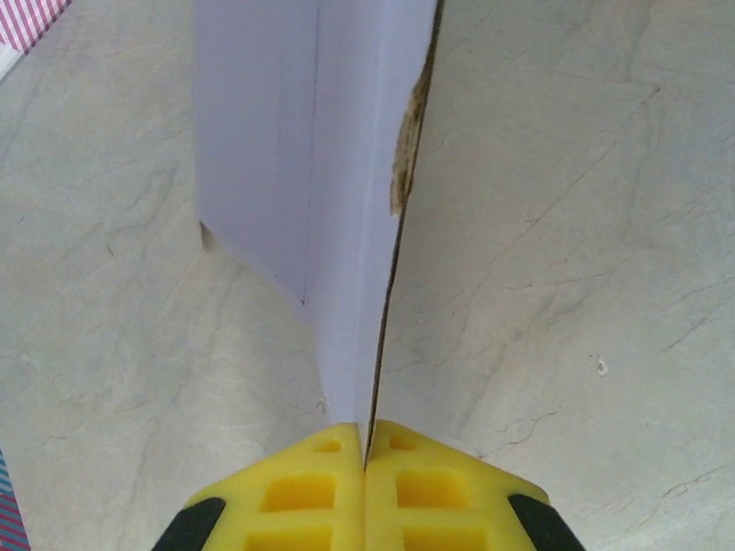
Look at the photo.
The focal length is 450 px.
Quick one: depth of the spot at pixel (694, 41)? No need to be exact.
25 centimetres

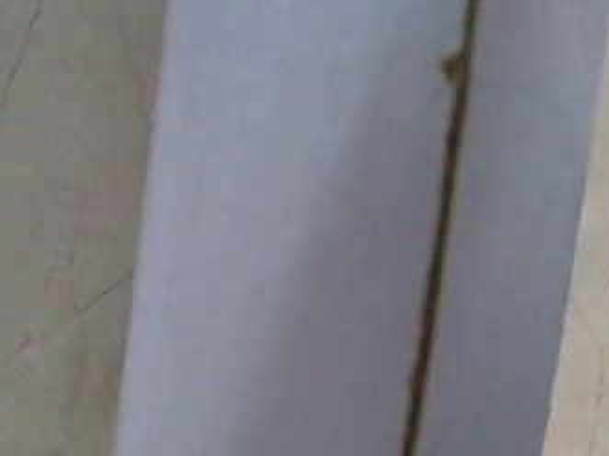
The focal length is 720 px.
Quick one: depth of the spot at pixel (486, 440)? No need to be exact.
6 centimetres

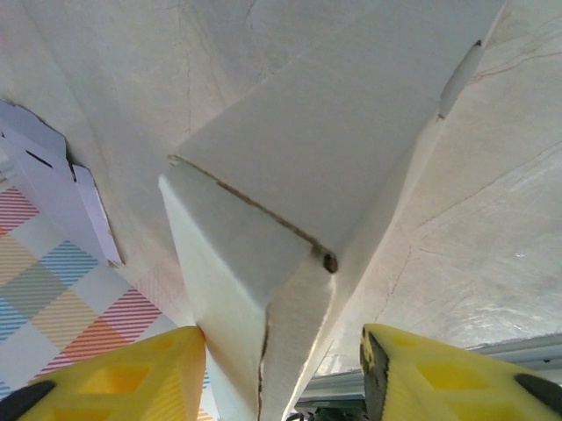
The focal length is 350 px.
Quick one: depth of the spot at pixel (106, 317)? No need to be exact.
71 centimetres

